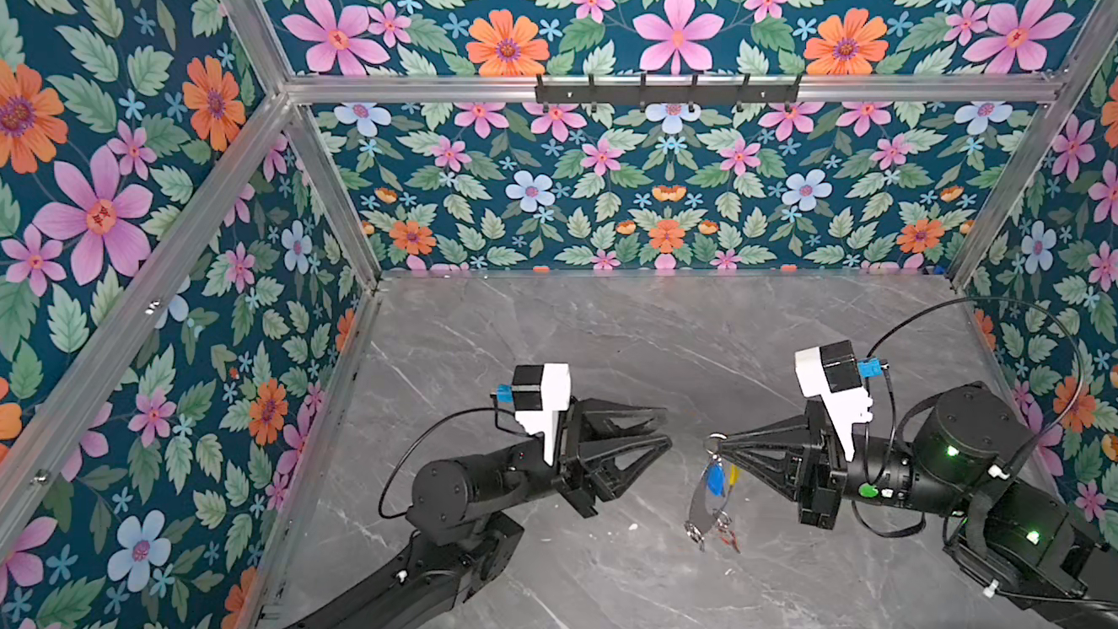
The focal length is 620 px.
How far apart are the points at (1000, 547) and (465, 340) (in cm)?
89.8
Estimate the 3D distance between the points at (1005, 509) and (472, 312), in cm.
93.0
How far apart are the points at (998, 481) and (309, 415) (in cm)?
103.8
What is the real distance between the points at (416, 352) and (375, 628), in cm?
67.6
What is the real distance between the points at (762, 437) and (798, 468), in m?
0.04
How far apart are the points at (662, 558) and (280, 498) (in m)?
0.61
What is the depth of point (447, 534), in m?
0.53
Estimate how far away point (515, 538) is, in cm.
60.5
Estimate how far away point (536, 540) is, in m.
0.90
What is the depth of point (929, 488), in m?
0.50
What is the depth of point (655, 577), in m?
0.87
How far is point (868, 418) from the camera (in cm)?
50.9
